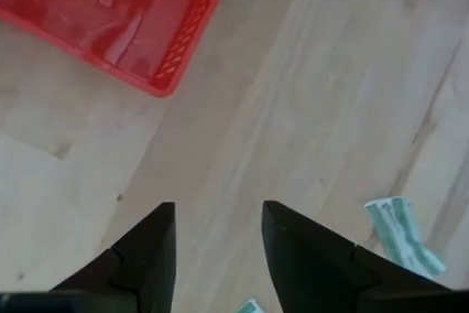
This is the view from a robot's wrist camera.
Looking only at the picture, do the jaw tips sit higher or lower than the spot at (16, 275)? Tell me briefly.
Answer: In the picture, the jaw tips appear higher than the spot at (16, 275).
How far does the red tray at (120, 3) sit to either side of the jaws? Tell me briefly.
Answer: About 0.055 meters to the left.
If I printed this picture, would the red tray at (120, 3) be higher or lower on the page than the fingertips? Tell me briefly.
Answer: The red tray at (120, 3) is higher in the picture.
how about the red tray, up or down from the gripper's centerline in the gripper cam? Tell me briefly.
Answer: The answer is up.
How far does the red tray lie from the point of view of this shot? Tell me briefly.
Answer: That's 0.248 meters.
